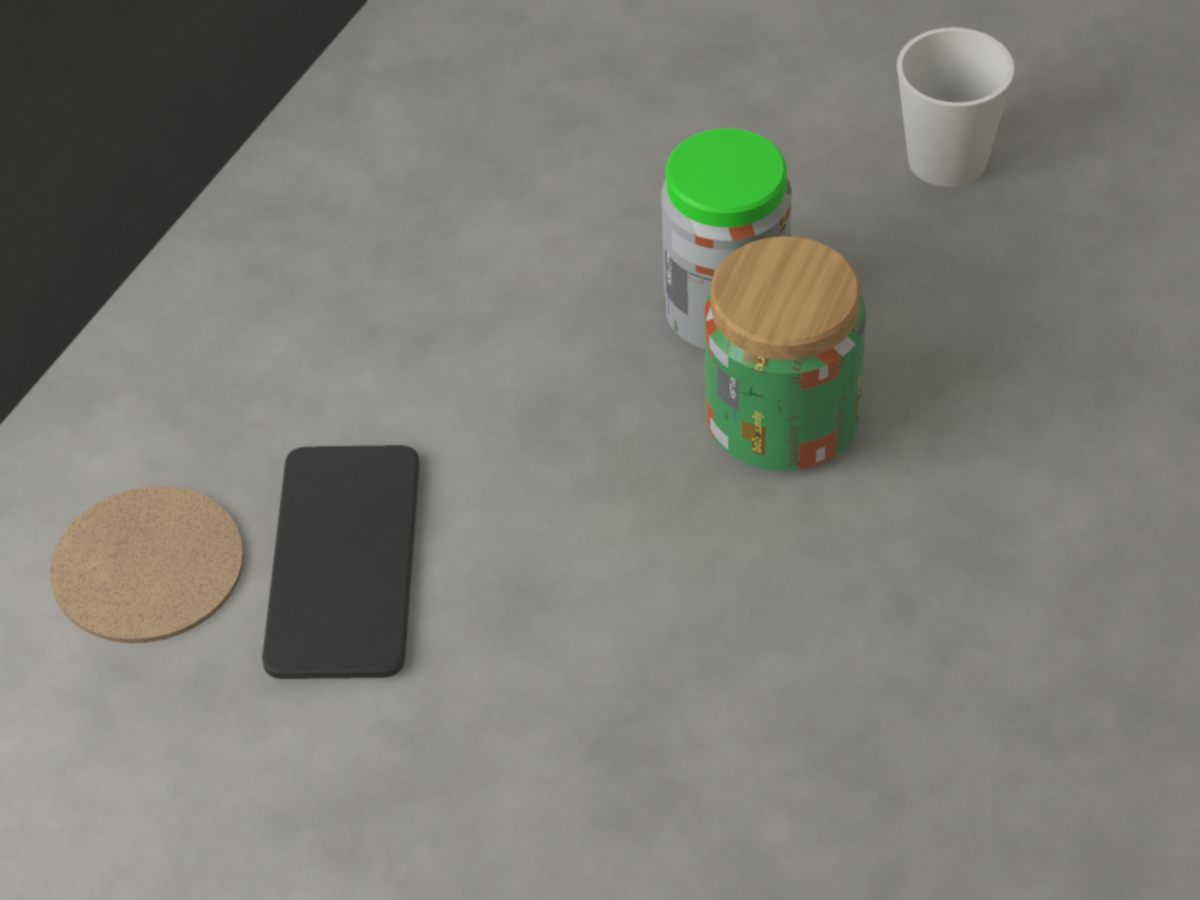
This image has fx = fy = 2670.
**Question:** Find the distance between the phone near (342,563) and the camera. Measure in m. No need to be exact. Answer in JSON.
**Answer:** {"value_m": 1.4}

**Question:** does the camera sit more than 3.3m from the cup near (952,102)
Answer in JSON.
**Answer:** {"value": false}

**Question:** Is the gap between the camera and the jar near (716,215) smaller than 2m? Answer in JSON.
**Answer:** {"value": true}

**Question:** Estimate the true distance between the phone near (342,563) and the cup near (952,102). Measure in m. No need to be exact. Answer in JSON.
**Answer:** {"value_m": 0.4}

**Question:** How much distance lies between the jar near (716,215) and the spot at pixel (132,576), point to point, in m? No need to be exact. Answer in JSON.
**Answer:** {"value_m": 0.4}

